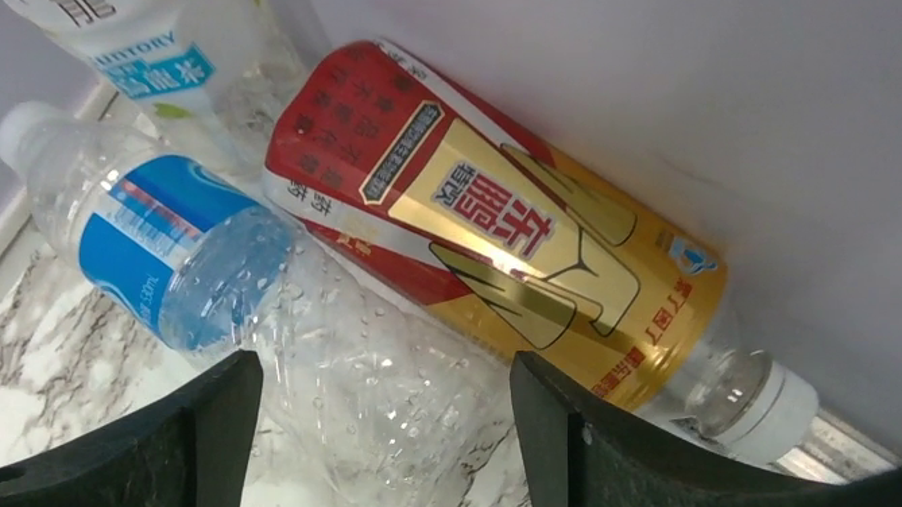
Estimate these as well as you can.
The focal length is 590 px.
The white cap at (763, 434) is on the left or the right of the end effector? Right, as far as I can tell.
The gripper tips — how far from the bottle at (382, 387)? Around 0.083 m, I'd say.
To center the gripper on the blue label at (144, 78), go left or right? Pretty sure it's left.
How far is the blue label at (144, 78) in front of your fingers, counting only the direction they point? Estimated 0.086 m.
Tell me how far into the scene the white cap at (763, 434) sits, measured from the camera. It's about 0.169 m away.
